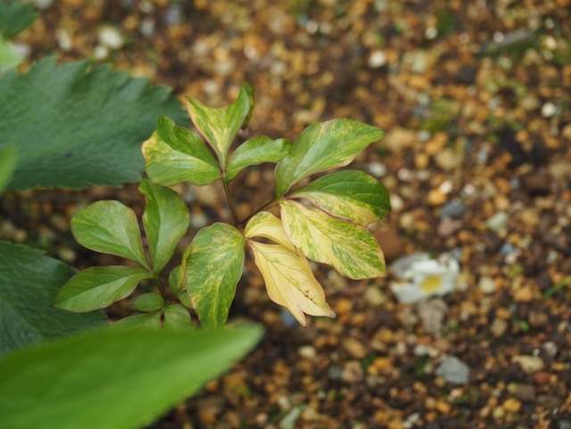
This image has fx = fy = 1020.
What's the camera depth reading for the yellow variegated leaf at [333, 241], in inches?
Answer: approx. 13.6 in
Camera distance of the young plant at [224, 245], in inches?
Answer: approx. 13.5 in
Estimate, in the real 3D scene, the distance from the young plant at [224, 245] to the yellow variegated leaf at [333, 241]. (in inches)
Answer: approx. 1.5 in
